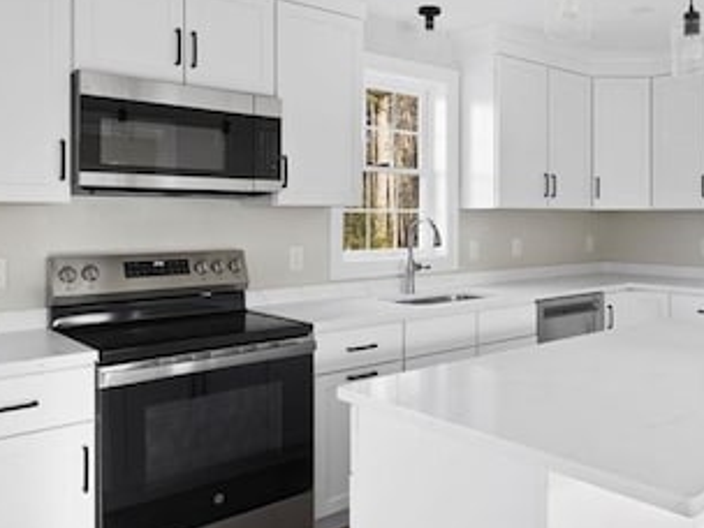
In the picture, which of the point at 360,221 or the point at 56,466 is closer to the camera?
the point at 56,466

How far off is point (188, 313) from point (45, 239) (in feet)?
1.97

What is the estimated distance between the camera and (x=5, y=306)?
2.98 meters

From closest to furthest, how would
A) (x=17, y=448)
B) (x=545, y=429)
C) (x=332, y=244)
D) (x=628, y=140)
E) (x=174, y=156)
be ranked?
(x=545, y=429), (x=17, y=448), (x=174, y=156), (x=332, y=244), (x=628, y=140)

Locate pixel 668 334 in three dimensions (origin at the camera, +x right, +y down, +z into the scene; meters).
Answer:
(1.09, 0.25, 2.48)

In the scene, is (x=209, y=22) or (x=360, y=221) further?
(x=360, y=221)

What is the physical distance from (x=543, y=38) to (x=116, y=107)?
8.34 feet

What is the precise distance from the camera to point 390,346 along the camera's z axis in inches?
131

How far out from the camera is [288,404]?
2.95 metres

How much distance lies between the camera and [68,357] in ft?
8.29

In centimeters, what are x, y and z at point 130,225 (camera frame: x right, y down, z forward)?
(-86, -16, 323)

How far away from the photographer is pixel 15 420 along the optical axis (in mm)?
2472

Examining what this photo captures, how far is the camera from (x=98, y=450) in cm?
258

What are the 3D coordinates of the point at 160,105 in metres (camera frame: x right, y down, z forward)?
(-0.69, -0.60, 2.96)

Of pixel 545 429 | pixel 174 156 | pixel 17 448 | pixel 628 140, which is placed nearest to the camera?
pixel 545 429

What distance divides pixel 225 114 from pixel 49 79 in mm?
631

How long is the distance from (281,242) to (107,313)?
0.88 metres

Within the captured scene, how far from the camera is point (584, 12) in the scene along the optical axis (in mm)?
1814

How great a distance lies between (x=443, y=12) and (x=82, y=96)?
6.26ft

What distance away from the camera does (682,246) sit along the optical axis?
4812 millimetres

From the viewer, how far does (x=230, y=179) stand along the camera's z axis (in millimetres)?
3161

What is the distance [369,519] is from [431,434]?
13.0 inches

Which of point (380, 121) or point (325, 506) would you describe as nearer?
point (325, 506)
